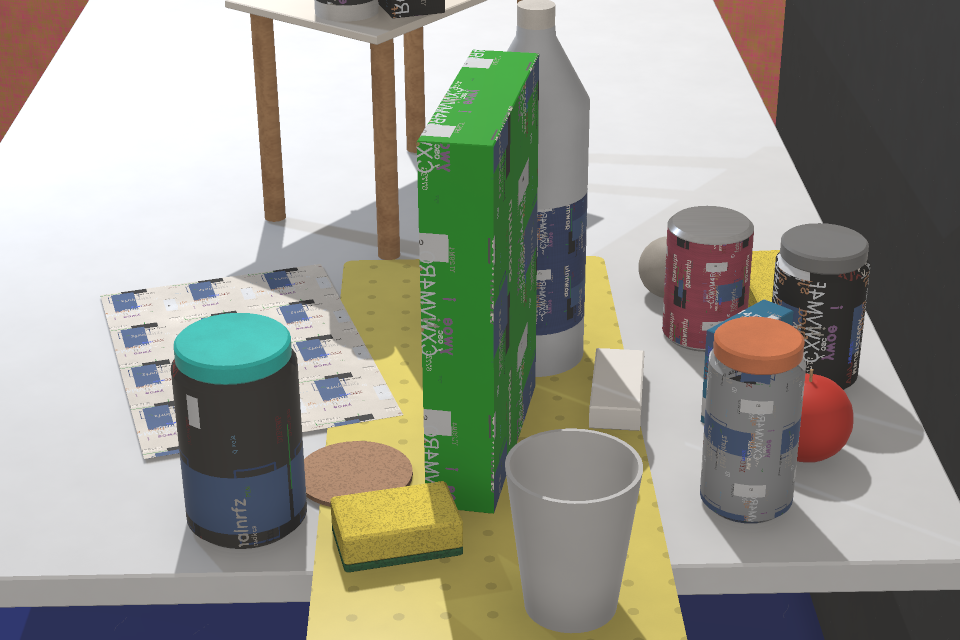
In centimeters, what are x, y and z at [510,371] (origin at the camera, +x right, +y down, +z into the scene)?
(2.3, 3.9, 125.1)

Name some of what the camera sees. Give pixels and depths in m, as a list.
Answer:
- coaster (354, 470): 1.277 m
- can (705, 272): 1.414 m

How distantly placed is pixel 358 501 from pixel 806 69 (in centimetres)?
164.0

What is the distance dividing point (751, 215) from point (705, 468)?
54.2 cm

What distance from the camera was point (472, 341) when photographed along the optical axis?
1166 mm

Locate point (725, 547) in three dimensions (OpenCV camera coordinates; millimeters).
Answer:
(176, 164, 1197)

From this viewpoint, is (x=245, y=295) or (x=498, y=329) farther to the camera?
(x=245, y=295)

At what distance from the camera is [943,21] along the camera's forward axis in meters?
1.90

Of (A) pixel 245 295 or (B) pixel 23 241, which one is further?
(B) pixel 23 241

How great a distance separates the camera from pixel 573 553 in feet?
3.50

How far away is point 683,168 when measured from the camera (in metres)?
1.82

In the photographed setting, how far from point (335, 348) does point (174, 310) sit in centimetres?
17.0

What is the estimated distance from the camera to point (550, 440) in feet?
3.67

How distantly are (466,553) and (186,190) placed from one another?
2.384 ft

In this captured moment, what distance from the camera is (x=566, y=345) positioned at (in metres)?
1.41

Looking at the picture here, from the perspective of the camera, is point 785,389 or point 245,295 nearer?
point 785,389

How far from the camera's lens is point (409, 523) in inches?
46.06

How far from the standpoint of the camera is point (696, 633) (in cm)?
257.5
